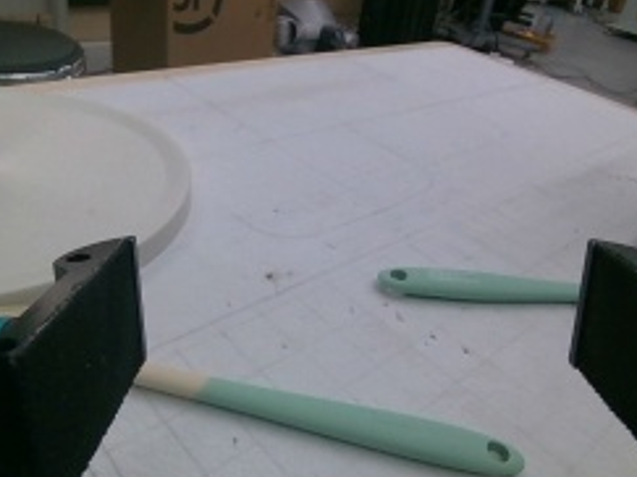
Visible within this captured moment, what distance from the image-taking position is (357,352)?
0.731 feet

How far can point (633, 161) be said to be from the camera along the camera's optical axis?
0.454 metres

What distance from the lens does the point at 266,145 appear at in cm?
37.1

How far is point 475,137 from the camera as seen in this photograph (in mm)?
443

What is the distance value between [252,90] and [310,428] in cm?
32.5

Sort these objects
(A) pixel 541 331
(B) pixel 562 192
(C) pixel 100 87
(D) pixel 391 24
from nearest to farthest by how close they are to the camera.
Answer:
(A) pixel 541 331 → (B) pixel 562 192 → (C) pixel 100 87 → (D) pixel 391 24

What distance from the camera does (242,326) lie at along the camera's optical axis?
225 mm

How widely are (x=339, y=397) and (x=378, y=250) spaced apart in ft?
0.332

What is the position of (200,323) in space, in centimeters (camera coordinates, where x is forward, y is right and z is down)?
(22.2, -4.6, 3.3)

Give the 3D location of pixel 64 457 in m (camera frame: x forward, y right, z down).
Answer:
(0.074, -0.034, 0.029)

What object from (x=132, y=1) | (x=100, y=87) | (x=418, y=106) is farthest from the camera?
(x=132, y=1)

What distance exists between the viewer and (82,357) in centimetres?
8.1

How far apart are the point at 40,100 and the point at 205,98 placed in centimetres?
11.8

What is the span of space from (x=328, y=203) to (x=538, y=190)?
15.1cm

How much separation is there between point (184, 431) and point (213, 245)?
107 millimetres

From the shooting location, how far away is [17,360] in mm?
65

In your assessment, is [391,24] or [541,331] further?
[391,24]

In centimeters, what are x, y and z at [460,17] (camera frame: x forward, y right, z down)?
(352.2, 86.8, -136.1)

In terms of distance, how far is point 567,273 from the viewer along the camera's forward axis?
29.6cm

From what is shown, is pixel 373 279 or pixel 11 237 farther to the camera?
pixel 373 279

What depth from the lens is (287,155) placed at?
0.361 meters

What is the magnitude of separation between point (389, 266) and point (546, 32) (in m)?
3.683

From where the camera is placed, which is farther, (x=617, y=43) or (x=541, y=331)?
(x=617, y=43)
